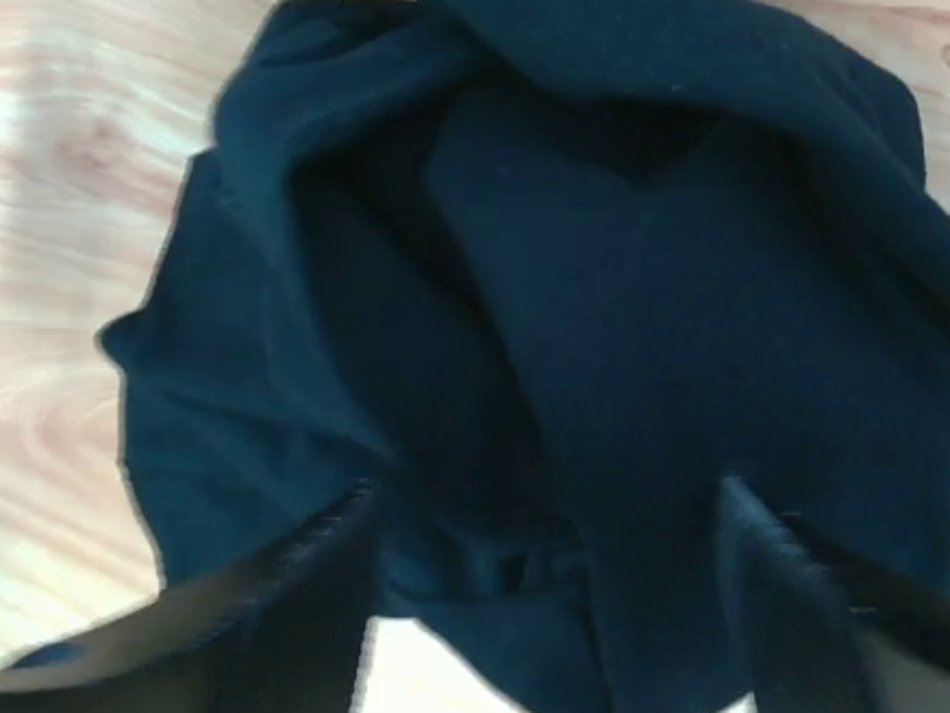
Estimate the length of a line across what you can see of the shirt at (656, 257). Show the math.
Actual span ~ 15.1 cm
Edges: (505, 693), (745, 1)
Span in pixels = sqrt((745 - 505)**2 + (693 - 1)**2) = 732 px
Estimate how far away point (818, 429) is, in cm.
16.2
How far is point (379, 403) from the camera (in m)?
0.177
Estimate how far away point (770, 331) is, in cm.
16.2
